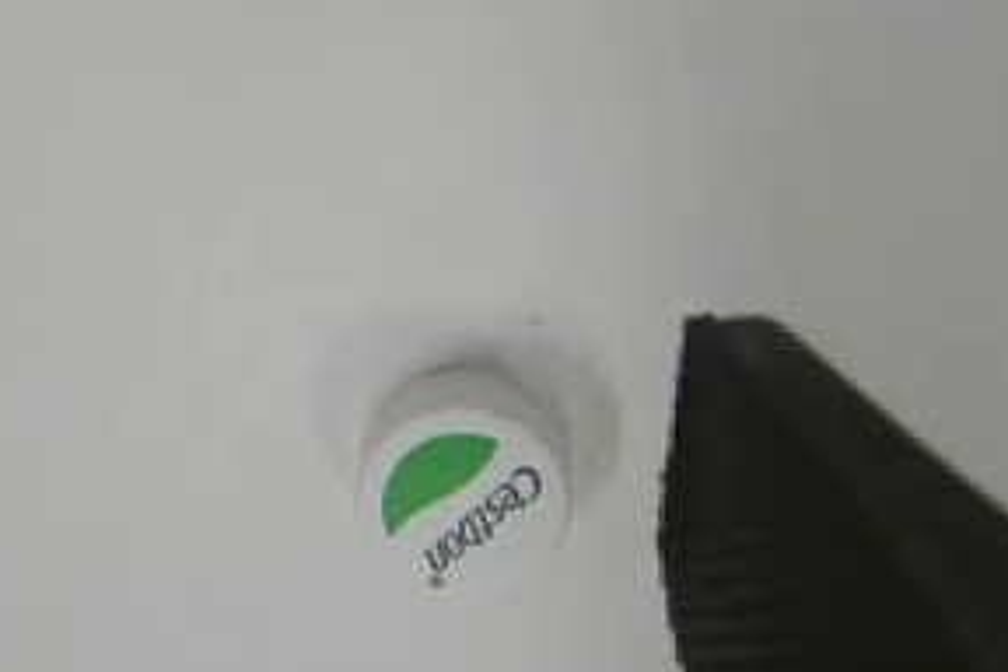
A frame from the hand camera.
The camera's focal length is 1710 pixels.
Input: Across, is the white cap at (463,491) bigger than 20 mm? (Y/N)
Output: Y.
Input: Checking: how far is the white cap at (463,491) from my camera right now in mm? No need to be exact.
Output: 255 mm.
